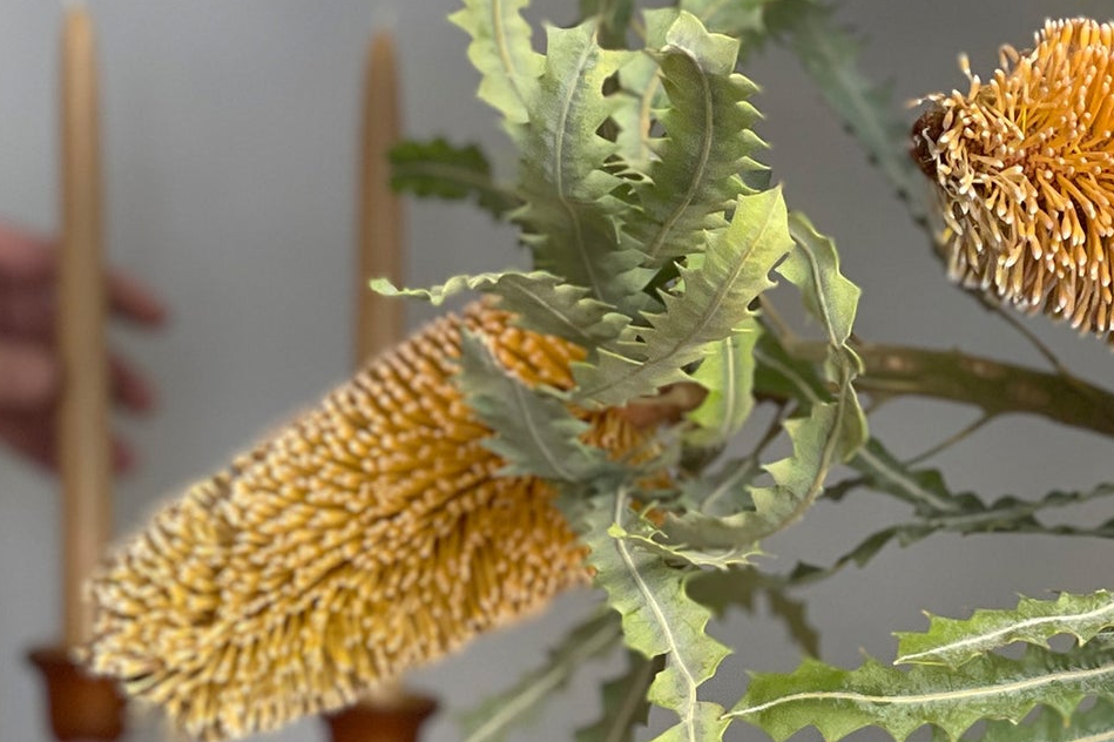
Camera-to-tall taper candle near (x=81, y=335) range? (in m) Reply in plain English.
1.27 m, roughly.
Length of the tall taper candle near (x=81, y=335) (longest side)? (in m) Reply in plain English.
About 0.21 m.
